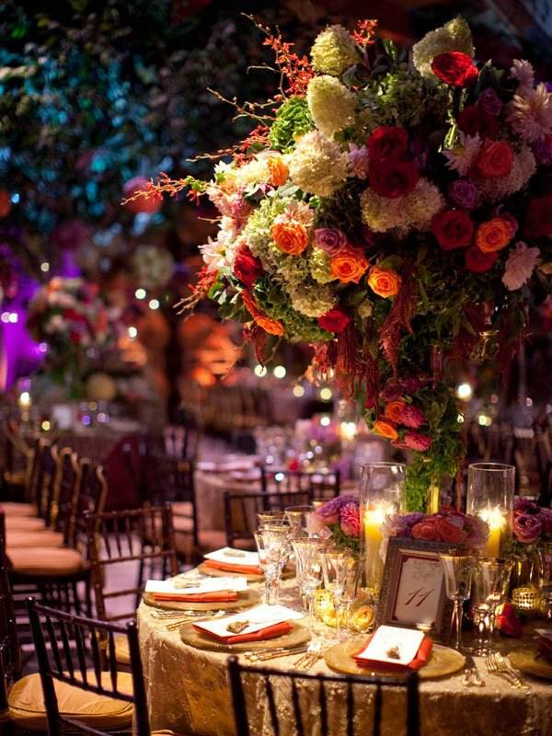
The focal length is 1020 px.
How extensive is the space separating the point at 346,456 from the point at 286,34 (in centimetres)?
271

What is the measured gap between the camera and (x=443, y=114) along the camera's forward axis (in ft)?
9.53

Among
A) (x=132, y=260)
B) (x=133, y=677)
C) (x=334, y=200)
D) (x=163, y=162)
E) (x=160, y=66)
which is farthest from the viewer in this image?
(x=132, y=260)

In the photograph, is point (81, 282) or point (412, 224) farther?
point (81, 282)

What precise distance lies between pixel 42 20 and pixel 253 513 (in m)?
3.16

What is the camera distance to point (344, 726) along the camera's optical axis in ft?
8.41

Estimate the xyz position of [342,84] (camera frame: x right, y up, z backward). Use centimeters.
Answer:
(19, 83, -299)

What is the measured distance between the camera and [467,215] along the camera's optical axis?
2812 mm

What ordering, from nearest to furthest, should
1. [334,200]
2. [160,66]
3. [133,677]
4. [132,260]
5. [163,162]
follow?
[133,677]
[334,200]
[160,66]
[163,162]
[132,260]

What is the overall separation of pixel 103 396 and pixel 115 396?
49 cm

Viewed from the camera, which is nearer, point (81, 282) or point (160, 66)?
point (160, 66)

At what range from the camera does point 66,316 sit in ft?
31.2

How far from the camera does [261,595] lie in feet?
10.9

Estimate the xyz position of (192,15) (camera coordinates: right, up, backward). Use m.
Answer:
(-0.51, 2.16, -6.28)

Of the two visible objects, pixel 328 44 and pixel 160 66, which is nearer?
pixel 328 44

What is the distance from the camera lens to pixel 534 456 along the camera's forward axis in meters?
7.75

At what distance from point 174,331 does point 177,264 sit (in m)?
1.58

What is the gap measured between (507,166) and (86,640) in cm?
384

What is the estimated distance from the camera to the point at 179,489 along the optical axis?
24.3ft

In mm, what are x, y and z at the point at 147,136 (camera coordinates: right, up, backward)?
(-1070, 1929, -8539)

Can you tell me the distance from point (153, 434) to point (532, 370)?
4007 millimetres

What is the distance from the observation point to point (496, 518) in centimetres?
305

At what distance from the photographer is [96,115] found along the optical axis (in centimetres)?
739
